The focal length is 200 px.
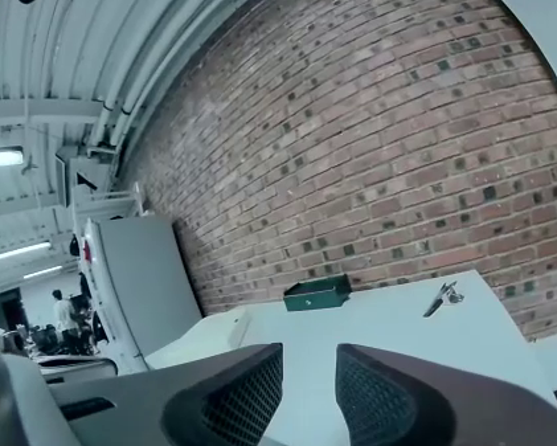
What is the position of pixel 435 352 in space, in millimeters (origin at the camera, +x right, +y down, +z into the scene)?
(281, 234, 248)

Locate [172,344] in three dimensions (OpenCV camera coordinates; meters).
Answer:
(-0.505, 0.541, 0.783)

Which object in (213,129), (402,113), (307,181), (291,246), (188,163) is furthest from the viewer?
(188,163)

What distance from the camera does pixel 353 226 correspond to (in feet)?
2.399

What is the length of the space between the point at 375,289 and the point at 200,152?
4.083ft

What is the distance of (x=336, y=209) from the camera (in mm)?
766

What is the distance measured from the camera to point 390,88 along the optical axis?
23.22 inches

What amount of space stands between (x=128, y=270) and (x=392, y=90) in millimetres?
1600

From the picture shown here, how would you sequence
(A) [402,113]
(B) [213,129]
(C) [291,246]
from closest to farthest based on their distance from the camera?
(A) [402,113] < (C) [291,246] < (B) [213,129]

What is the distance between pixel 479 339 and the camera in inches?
8.37

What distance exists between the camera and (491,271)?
0.435 meters

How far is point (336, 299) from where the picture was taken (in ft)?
2.109

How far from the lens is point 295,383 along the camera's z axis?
0.332m

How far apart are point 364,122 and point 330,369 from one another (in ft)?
2.584

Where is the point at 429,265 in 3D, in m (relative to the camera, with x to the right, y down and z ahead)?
(0.528, 0.142, 0.570)

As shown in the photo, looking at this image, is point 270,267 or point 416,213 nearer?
point 416,213

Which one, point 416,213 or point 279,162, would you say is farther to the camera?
point 279,162

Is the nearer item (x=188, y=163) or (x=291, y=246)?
(x=291, y=246)

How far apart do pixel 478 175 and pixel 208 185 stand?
1310 millimetres

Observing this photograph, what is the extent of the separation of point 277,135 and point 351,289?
754 millimetres

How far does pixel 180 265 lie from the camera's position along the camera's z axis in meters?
1.366

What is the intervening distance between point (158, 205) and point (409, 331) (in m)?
1.941

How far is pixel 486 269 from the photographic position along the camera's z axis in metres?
0.447
